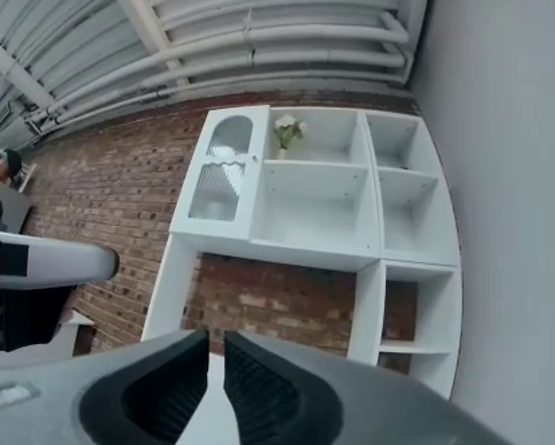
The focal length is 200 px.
1. distance from camera to the spot at pixel <81, 229>?
[A] 210.4 cm
[B] 107.5 cm
B
2. Which of these two is further from the camera: the spot at pixel <274, 258>, the spot at pixel <374, 106>?
[A] the spot at pixel <374, 106>
[B] the spot at pixel <274, 258>
A
3. Can you tell me which is farther away, the spot at pixel <133, 244> or the spot at pixel <131, 149>?
[A] the spot at pixel <131, 149>
[B] the spot at pixel <133, 244>
A
4. Does the gap between the lens and the spot at pixel <133, 85> exceed 320 cm?
[A] No
[B] Yes
A
5. How much distance separates the camera from the spot at pixel <30, 218>?
[A] 115.2 cm
[B] 70.3 cm
A
6. Estimate the distance that separates the spot at pixel <133, 244> and the spot at pixel <374, 106>.
[A] 190.1 cm
[B] 104.3 cm
A
7. Please estimate how far the spot at pixel <30, 218> lies from the spot at pixel <133, 85>.
[A] 313.8 cm
[B] 188.3 cm
B
